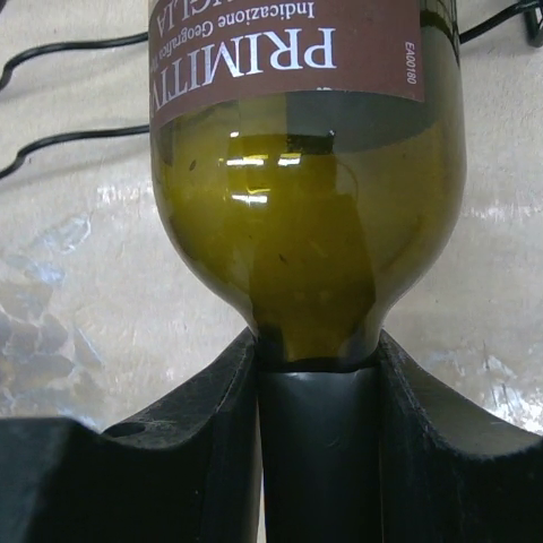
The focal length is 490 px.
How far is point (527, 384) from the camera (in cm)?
18.6
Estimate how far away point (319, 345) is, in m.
0.11
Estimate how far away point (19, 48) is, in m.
0.21
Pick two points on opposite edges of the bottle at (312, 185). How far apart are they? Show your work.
Physical span ≈ 6.6 cm
Opposite edges: (154, 185), (463, 185)
Apparent span = 463 - 154 = 309 px
